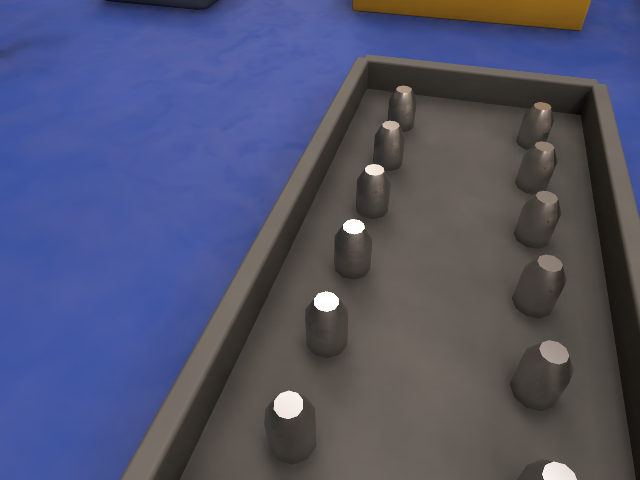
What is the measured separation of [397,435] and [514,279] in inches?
3.88

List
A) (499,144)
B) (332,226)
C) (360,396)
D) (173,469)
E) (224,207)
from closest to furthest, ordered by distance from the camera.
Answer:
(173,469) → (360,396) → (332,226) → (224,207) → (499,144)

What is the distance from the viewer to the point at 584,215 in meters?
0.267

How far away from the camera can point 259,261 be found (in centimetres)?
21.6

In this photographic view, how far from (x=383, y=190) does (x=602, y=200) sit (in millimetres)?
116

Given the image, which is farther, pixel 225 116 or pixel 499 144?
pixel 225 116

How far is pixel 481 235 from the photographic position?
0.257 meters

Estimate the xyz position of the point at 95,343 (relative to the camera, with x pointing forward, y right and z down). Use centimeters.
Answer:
(22.2, -10.0, 4.6)

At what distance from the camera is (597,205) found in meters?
0.267

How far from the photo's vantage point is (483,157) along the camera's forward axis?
0.307 metres

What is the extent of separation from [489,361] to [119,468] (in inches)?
5.85

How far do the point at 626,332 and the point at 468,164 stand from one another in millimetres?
136

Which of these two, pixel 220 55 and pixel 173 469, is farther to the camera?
pixel 220 55

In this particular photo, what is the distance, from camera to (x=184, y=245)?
0.875 feet

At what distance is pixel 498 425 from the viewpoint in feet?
0.603

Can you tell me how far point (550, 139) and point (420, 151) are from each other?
86 mm

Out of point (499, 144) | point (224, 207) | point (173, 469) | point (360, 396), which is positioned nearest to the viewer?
point (173, 469)

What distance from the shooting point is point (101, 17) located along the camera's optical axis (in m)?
0.510

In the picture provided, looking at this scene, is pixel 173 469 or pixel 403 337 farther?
pixel 403 337

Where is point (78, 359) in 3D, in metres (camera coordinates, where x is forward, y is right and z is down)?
(0.216, -0.105, 0.052)

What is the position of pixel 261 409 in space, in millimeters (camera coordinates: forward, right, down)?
(190, -22, 65)

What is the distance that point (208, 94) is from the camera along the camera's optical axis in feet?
1.272

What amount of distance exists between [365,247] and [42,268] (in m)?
0.167
